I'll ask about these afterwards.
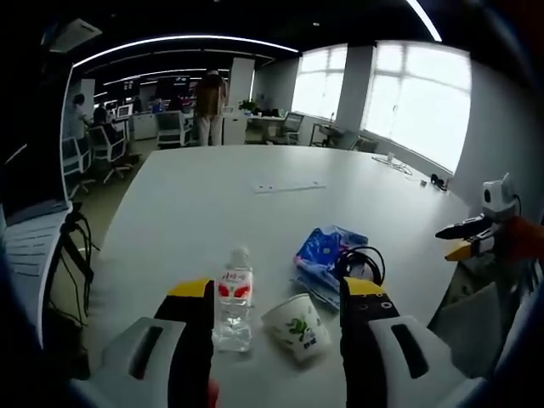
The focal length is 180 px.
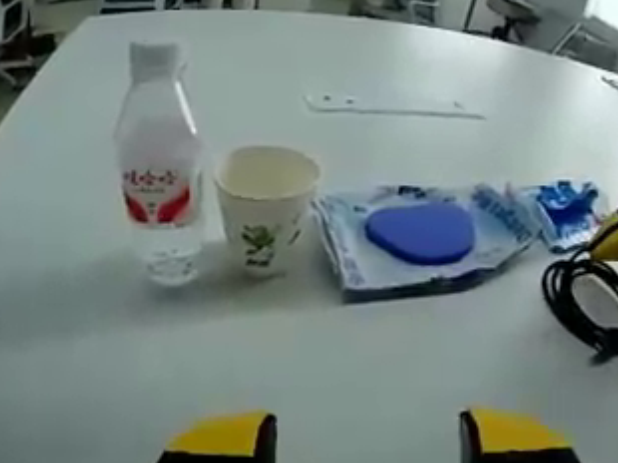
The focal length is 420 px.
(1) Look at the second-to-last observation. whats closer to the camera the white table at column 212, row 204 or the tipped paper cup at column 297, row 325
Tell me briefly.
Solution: Looks like the tipped paper cup.
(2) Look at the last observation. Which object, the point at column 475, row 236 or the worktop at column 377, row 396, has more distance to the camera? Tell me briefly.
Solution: It's the point at column 475, row 236.
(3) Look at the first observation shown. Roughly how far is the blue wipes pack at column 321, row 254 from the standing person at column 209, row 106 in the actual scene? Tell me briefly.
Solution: approx 2562 millimetres
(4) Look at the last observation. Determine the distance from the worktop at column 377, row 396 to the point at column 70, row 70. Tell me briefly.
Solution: Roughly 672 millimetres in a straight line.
